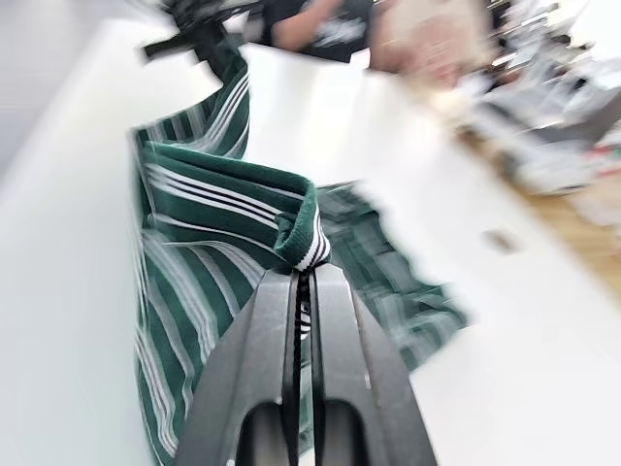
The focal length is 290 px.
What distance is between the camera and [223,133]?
26.0 centimetres

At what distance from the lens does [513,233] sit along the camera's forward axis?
43.5 centimetres

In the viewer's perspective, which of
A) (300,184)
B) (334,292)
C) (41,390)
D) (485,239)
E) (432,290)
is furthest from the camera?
(485,239)

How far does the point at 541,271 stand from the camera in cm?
38.6

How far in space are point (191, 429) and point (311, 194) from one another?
0.230ft

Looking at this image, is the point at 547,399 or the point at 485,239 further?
the point at 485,239

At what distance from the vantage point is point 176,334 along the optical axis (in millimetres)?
200

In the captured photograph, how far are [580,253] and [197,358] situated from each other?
1.834 feet

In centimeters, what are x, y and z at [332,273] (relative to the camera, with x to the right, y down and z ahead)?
(0.7, 0.6, 8.3)

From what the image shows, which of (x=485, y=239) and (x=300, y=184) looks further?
(x=485, y=239)

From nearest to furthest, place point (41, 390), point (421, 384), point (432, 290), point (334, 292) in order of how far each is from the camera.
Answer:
point (334, 292)
point (41, 390)
point (421, 384)
point (432, 290)

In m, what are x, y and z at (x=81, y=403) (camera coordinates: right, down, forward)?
(-0.134, 0.090, 0.173)

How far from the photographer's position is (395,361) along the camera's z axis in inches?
2.41

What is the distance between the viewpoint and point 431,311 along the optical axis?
0.28 m

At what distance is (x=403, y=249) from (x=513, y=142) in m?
0.41

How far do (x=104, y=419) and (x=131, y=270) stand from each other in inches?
4.26

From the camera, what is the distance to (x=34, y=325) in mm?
194

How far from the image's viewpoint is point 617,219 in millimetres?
573

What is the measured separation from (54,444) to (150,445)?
5.0 centimetres

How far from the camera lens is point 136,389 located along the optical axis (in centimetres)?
18.4

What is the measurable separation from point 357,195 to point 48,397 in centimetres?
34.9

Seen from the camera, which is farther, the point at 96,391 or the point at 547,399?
the point at 547,399

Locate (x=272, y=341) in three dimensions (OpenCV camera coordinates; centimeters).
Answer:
(-0.8, 2.0, 6.3)
